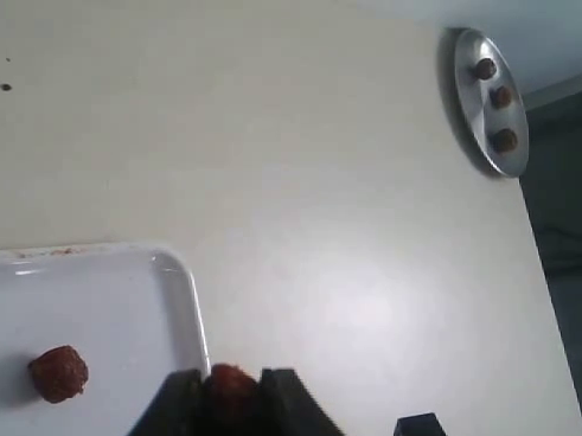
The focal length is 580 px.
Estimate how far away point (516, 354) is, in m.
0.703
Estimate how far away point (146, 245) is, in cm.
36.2
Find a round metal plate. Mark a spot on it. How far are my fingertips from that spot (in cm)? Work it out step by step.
Where the fingertips would meet: pixel (230, 413), depth ~ 12.0 cm
Round metal plate: pixel (486, 119), depth ~ 77.9 cm
Ahead = object depth - fingertip depth = 77.9 - 12.0 = 65.9 cm
Right of the fingertips ~ 34.8 cm
Down from the fingertips ~ -21.5 cm
Distance = sqrt(ahead**2 + right**2 + down**2) = sqrt(65.9**2 + 34.8**2 + (-21.5)**2) = 77.6 cm
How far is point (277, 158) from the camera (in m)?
0.479
